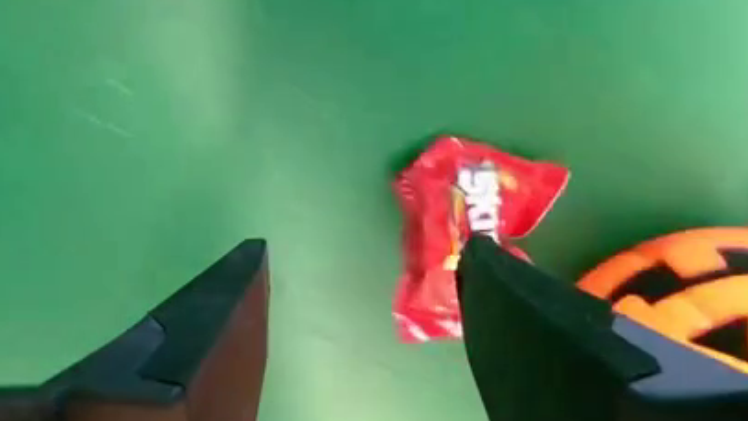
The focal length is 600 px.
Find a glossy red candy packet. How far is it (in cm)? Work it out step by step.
Location: (473, 190)
Endpoints: (397, 327), (498, 151)
Size in pixels = √((498 − 397)² + (327 − 151)²) = 203 px
Physical size ≈ 7.7 cm
Depth = focal length × physical size / size in pixels = 600 × 7.7 / 203 = 22.8 cm
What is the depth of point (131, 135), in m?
0.21
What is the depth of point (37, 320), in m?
0.25
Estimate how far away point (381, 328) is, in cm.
27.1
